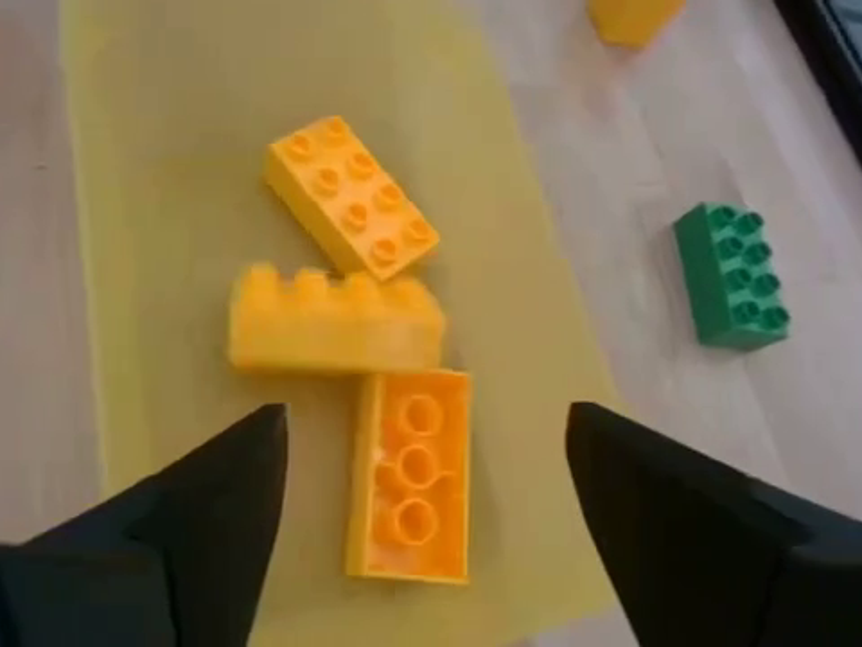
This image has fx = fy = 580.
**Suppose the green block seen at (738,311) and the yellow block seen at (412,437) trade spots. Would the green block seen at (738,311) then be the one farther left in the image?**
yes

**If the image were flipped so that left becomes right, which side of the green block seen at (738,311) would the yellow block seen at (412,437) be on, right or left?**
right

